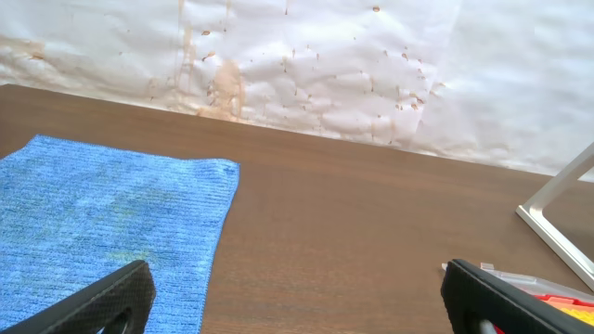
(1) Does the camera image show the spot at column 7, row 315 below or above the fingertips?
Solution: Below
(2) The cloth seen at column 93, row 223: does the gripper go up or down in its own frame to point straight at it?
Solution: Down
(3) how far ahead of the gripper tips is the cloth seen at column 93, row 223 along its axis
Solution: 173 millimeters
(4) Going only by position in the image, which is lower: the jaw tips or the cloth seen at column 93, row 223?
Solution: The jaw tips
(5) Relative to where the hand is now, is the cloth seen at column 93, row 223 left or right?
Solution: Left
